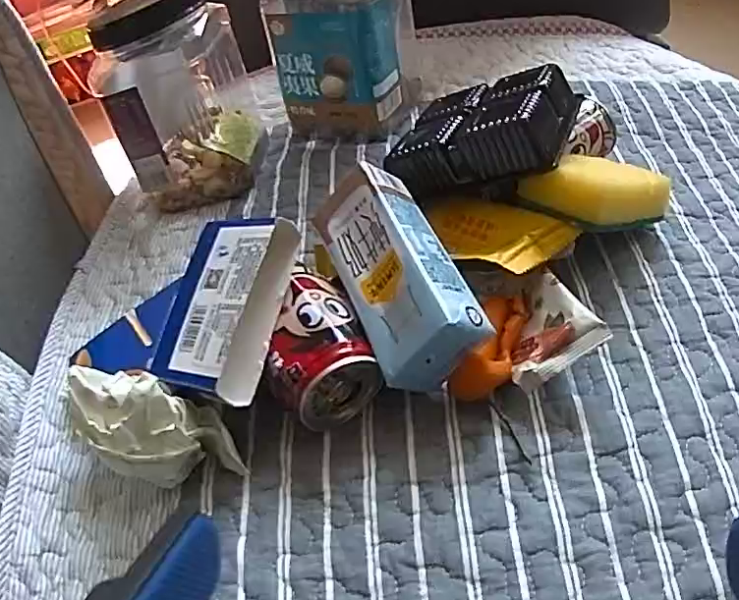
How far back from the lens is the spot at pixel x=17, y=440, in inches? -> approx. 11.9 inches
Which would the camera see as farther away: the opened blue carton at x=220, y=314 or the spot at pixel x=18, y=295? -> the spot at pixel x=18, y=295
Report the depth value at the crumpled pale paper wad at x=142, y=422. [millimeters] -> approx. 261 millimeters
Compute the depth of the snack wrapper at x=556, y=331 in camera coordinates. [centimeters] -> approx. 29.0 centimeters
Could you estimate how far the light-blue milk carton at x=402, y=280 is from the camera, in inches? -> approx. 11.3 inches
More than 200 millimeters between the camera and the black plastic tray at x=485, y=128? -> yes
